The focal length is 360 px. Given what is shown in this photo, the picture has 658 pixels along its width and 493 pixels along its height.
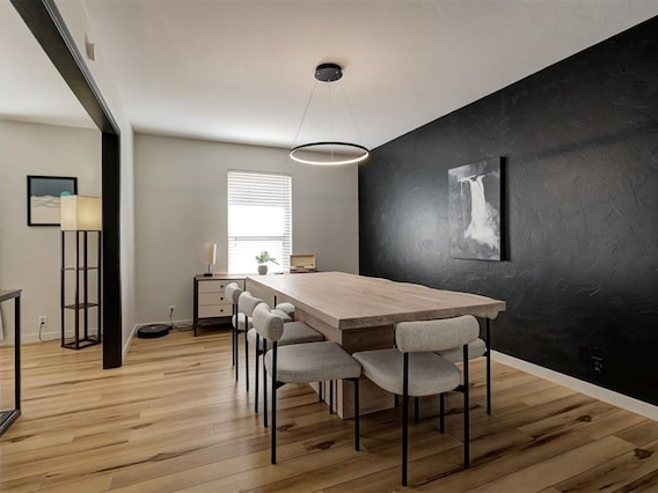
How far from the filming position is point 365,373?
6.64 ft

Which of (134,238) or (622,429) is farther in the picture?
(134,238)

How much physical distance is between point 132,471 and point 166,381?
1216 millimetres

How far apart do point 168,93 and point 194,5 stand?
1.42 m

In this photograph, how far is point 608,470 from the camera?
187 cm

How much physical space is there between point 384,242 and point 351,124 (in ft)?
5.83

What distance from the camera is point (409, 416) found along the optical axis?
2394 mm

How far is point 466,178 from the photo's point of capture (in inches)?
148

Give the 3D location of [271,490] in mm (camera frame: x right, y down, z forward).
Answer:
(-271, 1147, 1676)

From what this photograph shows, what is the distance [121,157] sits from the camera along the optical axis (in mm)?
3285

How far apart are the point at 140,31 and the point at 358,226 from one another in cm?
411

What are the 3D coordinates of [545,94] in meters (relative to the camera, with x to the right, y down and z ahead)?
(1.81, -1.28, 3.04)

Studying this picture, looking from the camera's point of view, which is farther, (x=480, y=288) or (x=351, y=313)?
(x=480, y=288)

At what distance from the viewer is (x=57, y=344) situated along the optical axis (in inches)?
157

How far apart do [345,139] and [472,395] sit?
356 centimetres

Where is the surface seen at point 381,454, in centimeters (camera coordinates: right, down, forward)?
(29, 114, 197)

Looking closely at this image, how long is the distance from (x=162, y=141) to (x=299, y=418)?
4048 millimetres

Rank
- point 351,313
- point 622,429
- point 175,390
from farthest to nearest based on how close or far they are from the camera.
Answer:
point 175,390, point 622,429, point 351,313

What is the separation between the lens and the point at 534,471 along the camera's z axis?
1.84m

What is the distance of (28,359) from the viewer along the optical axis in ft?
11.4

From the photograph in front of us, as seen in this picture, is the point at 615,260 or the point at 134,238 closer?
the point at 615,260

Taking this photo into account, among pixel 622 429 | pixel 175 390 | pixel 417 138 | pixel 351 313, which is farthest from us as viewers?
pixel 417 138

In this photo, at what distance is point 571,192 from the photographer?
2.85 meters
